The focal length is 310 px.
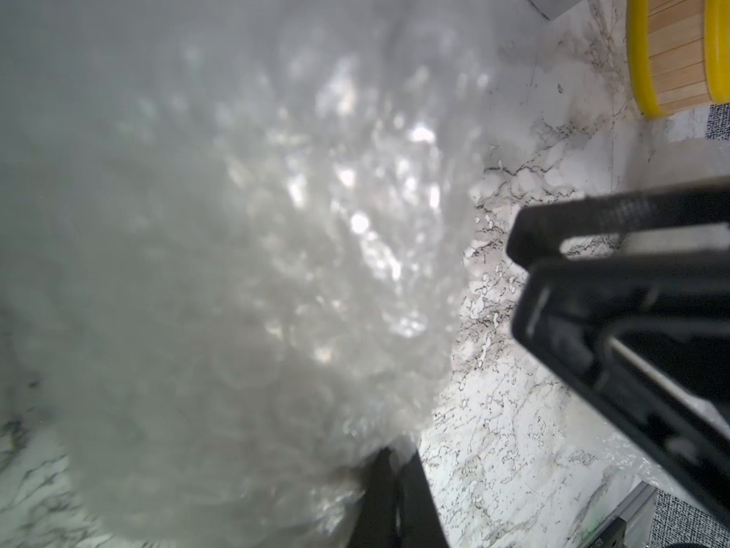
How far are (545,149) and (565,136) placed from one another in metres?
0.028

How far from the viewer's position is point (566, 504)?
302 millimetres

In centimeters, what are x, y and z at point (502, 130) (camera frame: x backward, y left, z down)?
(-17.4, -8.1, -7.8)

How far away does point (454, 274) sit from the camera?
167 millimetres

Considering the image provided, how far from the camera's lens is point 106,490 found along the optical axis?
0.326 ft

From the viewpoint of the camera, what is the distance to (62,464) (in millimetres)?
96

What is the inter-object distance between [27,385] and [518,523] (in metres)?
0.323

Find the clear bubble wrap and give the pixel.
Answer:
[235, 285]

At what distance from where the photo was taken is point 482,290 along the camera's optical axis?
0.604 ft

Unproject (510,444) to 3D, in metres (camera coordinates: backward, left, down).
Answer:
(-0.228, -0.114, 0.124)

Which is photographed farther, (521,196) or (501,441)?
(501,441)

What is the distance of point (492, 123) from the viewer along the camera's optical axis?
0.553 feet

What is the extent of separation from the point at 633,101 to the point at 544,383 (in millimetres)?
252

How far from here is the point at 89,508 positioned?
0.100 meters

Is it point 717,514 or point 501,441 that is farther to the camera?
point 501,441

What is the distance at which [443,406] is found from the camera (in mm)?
180

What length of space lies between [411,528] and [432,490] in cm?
15.0
